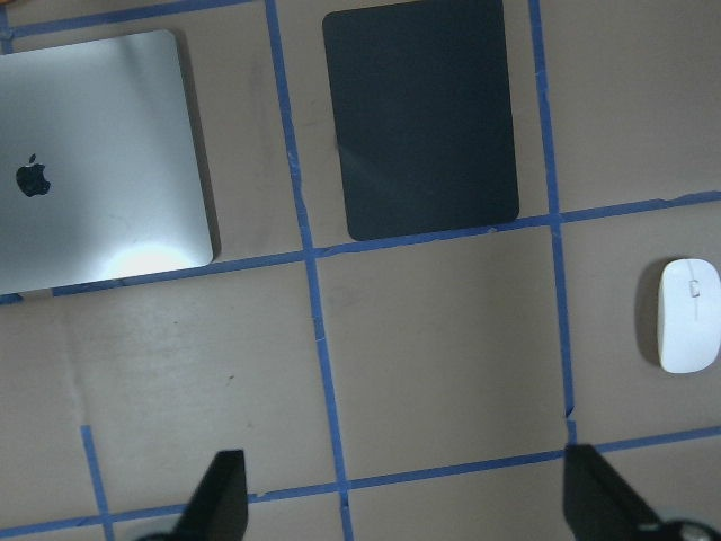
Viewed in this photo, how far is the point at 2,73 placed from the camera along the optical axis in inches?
18.44

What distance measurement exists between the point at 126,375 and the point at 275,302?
165 millimetres

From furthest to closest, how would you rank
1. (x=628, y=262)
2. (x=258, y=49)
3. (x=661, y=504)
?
(x=661, y=504) → (x=628, y=262) → (x=258, y=49)

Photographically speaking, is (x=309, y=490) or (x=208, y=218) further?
(x=309, y=490)

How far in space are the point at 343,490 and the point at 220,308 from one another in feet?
0.743

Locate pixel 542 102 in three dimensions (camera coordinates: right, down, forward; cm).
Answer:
(16.4, -15.5, 48.8)

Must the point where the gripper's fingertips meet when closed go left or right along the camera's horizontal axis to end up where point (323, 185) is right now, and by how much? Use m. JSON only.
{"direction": "left", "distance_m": 0.052}

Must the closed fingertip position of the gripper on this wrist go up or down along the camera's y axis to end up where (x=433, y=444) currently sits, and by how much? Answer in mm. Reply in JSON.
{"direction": "down", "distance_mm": 122}

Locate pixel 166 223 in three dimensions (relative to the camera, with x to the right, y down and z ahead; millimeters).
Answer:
(-189, -41, 490)

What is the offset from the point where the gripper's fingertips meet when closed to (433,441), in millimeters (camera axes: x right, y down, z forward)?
(56, 118, 373)

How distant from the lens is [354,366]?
20.46 inches

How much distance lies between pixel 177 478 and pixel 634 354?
18.94 inches

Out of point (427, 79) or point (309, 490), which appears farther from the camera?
point (309, 490)

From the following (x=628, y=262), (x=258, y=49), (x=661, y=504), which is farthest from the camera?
(x=661, y=504)

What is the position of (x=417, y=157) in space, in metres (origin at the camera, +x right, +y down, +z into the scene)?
(0.047, -0.103, 0.491)

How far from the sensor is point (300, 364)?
1.699 ft

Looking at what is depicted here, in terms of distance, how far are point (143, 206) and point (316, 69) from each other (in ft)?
0.674

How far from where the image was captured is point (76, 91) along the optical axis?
1.549ft

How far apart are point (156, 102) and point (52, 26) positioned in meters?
0.115

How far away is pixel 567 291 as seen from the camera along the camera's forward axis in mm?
515

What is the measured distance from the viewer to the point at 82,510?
1.746ft

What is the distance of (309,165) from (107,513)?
0.411m

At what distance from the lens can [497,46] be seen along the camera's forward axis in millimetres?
479

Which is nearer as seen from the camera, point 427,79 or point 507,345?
point 427,79

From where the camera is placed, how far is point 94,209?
0.486 metres

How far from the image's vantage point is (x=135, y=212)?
48.8cm

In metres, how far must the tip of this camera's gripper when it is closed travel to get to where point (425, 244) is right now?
0.357
